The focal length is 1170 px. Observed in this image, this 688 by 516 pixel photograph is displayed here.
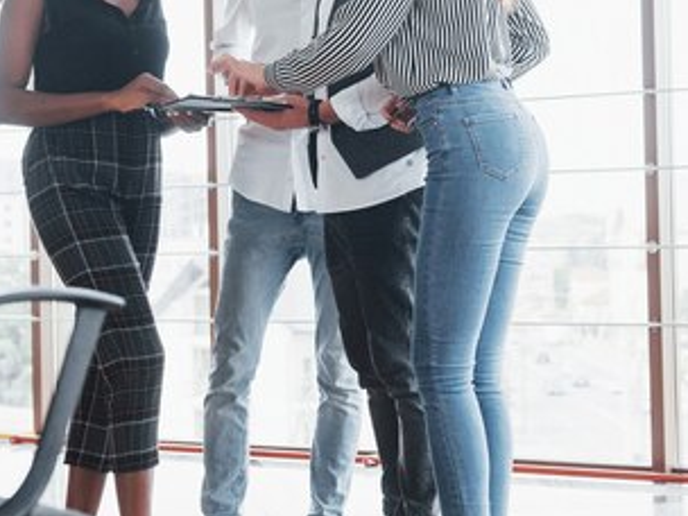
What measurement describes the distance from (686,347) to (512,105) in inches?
67.4

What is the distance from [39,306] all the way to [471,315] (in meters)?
2.71

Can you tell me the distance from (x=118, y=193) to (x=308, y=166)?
327 millimetres

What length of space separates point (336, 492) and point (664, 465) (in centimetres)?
125

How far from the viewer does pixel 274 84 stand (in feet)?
5.80

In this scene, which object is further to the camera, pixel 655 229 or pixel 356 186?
pixel 655 229

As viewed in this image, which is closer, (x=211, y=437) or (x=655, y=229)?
(x=211, y=437)

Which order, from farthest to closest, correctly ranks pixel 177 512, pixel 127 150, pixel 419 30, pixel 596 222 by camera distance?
pixel 596 222
pixel 177 512
pixel 127 150
pixel 419 30

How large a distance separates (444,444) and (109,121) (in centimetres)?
77

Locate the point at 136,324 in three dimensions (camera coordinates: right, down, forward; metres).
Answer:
(-0.33, 0.11, 1.91)

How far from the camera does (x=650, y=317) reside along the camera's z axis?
3135 mm

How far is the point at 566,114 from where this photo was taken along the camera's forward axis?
3319 mm

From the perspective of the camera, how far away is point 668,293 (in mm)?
3128

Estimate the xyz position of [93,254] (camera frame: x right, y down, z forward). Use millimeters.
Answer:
(-392, -7, 1885)

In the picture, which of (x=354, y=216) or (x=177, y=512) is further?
(x=177, y=512)

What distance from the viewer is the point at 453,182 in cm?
161

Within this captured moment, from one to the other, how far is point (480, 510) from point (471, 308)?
0.29m

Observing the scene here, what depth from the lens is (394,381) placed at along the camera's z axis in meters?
1.90

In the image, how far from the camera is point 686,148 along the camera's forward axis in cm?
314

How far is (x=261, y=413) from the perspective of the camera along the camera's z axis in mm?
3657

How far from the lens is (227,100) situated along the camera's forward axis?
1.90 m

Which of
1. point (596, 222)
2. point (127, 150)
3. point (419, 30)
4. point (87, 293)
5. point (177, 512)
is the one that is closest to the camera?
point (87, 293)

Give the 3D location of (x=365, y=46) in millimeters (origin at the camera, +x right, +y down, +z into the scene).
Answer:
(30, -298, 1642)
